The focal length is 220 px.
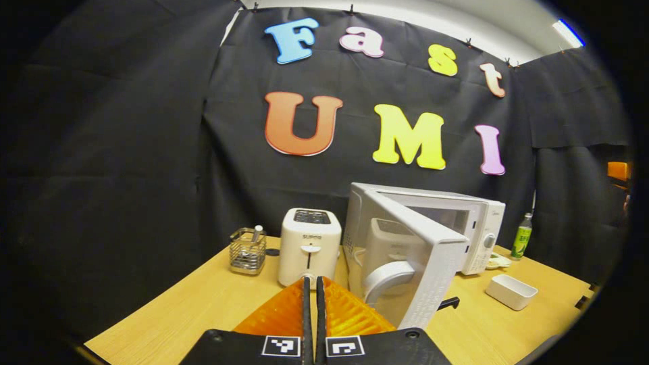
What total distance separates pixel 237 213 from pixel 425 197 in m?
0.678

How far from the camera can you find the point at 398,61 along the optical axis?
2.836 feet

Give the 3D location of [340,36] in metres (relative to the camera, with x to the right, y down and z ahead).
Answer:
(0.084, -0.826, 0.841)

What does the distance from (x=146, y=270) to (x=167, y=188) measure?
0.340 meters

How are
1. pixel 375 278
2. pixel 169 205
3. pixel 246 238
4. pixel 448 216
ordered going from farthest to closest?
pixel 169 205 → pixel 448 216 → pixel 246 238 → pixel 375 278

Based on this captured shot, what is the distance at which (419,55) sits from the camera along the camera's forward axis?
0.866 meters

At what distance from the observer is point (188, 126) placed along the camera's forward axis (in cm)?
64.9

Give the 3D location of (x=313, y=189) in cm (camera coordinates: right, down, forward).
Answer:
(-4.1, 3.0, 81.2)

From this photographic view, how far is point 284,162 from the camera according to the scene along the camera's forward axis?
2.634 feet

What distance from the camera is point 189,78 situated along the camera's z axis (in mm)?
598

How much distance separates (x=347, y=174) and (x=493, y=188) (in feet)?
2.494

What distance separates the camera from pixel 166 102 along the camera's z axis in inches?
21.04

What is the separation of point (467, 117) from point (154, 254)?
1.481 meters

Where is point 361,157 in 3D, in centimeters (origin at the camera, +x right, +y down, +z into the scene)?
(14.7, -11.1, 83.8)

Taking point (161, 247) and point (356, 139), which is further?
point (356, 139)

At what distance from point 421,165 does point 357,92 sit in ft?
1.466

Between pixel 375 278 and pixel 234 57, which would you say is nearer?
pixel 375 278

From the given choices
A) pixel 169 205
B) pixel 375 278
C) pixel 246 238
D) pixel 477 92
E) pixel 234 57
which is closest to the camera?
pixel 375 278

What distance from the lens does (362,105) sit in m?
0.849

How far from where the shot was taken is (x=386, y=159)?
84.6cm

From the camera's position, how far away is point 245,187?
0.779 meters

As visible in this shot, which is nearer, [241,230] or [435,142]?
[241,230]

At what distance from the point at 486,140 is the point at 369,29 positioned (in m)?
0.882
